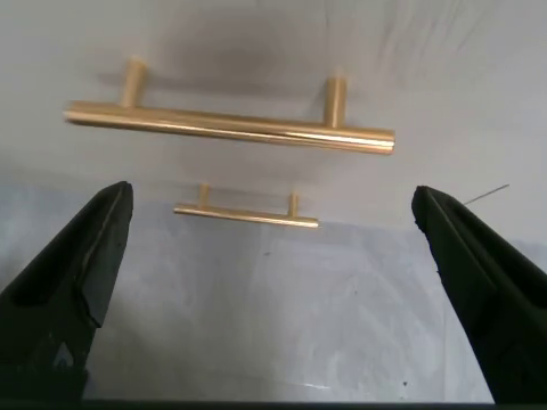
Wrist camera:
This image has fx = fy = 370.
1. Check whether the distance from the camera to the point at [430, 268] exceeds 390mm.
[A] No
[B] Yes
B
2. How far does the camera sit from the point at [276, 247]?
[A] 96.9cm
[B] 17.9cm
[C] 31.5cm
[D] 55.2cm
D
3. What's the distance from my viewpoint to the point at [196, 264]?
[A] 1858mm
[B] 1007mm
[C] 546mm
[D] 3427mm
C
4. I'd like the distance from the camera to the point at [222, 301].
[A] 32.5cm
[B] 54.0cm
B
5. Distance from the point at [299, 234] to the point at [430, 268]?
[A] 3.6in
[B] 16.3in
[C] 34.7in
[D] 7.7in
D
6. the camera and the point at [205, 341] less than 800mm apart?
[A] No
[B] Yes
B
